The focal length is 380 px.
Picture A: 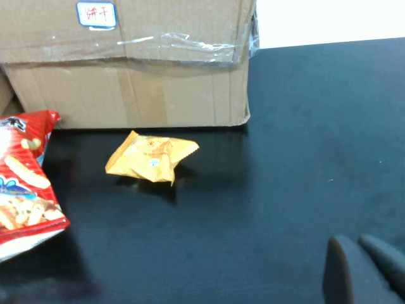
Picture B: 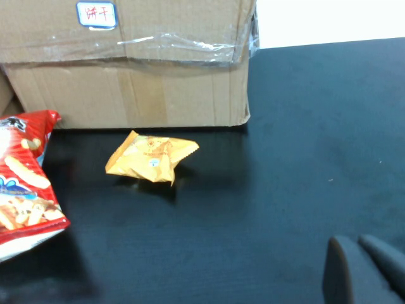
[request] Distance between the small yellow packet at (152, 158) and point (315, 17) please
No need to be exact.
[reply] 39 cm
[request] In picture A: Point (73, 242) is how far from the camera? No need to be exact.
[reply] 37 cm
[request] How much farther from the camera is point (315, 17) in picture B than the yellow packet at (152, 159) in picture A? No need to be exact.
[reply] 21 cm
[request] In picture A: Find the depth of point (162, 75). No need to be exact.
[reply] 43 cm
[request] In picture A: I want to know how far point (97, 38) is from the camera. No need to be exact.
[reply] 40 cm
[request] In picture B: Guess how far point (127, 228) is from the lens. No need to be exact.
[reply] 38 cm
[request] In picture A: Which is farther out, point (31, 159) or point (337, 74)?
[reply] Point (337, 74)
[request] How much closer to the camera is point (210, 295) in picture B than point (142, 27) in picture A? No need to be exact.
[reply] 6 cm
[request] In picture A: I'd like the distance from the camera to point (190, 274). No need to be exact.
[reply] 34 cm
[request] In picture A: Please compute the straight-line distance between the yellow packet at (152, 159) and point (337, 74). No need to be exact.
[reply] 32 cm
